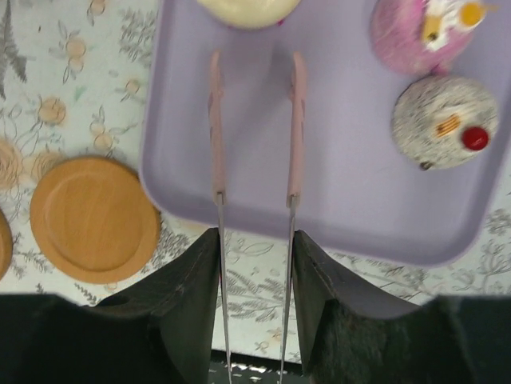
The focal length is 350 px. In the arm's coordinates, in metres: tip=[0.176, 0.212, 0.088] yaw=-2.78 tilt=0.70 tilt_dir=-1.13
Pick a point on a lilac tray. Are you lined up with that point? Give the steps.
Lilac tray: at (387, 211)
Spot straight below the gripper: (265, 201)
Error right in the image ≈ 0.080 m
Error up in the image ≈ -0.006 m
Image right, in the arm's axes = (cos(yaw), sin(yaw)) = (cos(-2.78), sin(-2.78)) = (-0.935, -0.354)
Image up, in the arm's axes = (-sin(yaw), cos(yaw)) = (0.354, -0.935)
Move = error right × image right + error up × image up = 0.080 × (-0.935, -0.354) + (-0.006) × (0.354, -0.935) = (-0.077, -0.023) m
New position = tip + move = (0.176, 0.212) + (-0.077, -0.023) = (0.099, 0.189) m
Length of the move = √((-0.077)² + (-0.023)²) = 0.080 m
Lined up (within 0.02 m)? 0.080 ≥ 0.02, so no
